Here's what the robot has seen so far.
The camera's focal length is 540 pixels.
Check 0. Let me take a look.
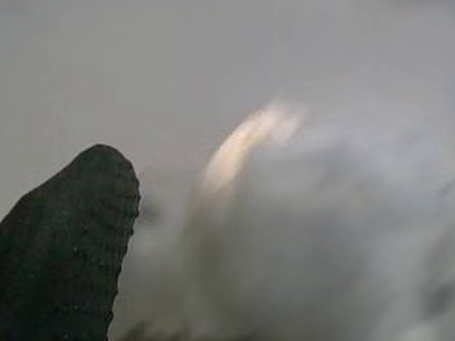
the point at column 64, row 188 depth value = 0.083 m
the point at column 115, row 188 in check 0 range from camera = 0.096 m
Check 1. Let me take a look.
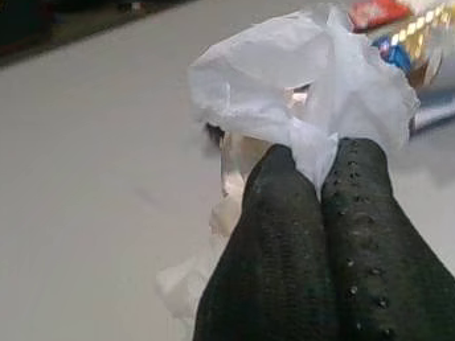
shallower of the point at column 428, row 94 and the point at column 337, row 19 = The point at column 337, row 19
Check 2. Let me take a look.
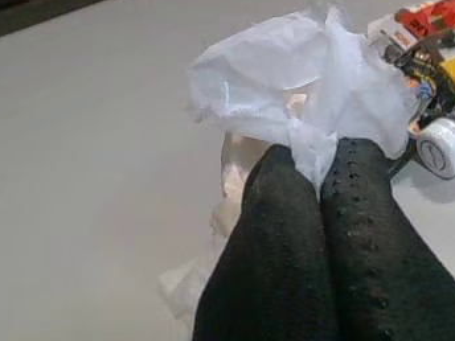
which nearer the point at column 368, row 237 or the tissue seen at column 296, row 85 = The point at column 368, row 237
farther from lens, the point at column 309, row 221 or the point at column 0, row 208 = The point at column 0, row 208
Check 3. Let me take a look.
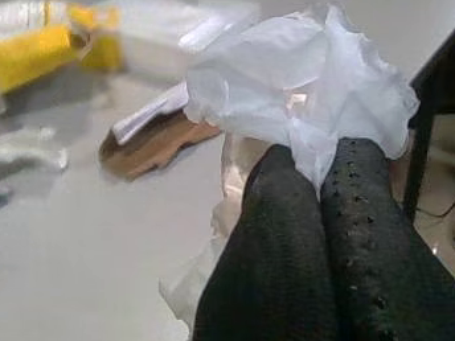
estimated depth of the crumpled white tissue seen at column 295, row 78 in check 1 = 0.099 m
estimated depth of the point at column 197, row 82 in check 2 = 0.102 m
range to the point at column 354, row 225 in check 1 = 0.069 m
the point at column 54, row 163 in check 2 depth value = 0.356 m
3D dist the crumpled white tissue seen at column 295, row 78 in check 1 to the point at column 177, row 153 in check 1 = 0.317 m
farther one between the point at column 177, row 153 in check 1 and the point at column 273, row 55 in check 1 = The point at column 177, row 153 in check 1
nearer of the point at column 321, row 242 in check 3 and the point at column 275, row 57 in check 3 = The point at column 321, row 242 in check 3
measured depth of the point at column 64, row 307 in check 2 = 0.253 m
